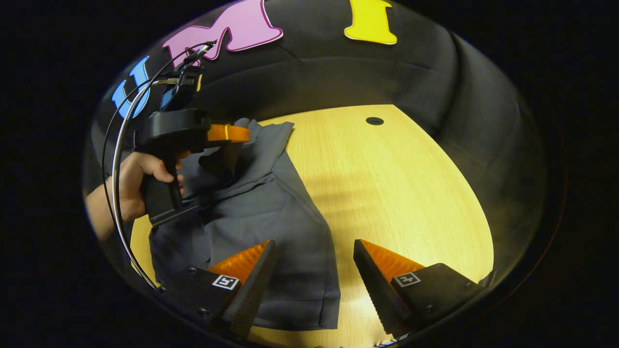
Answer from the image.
1. How far does the camera sit from the spot at (224,97)?
Around 38.0 centimeters.
2. what depth is the yellow wooden table at (396,193) at
Around 23.7 centimeters.
3. Please compute the straight-line distance between the point at (271,212) and the yellow wooden table at (396,193).
Around 22.0 centimeters.
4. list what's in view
dark garment or cloth, table, grippers, a hand, colored letters, cable
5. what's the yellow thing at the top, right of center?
a letter I
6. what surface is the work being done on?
It's a light yellowish wood-grain tabletop.
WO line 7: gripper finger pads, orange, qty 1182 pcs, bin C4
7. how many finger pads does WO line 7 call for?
Line 7 calls for 1182 pcs.
8. When you look at this photo, can you tell me which of the two, the spot at (378,133) or the point at (271,212), is positioned farther away from the camera that took it?
The spot at (378,133).
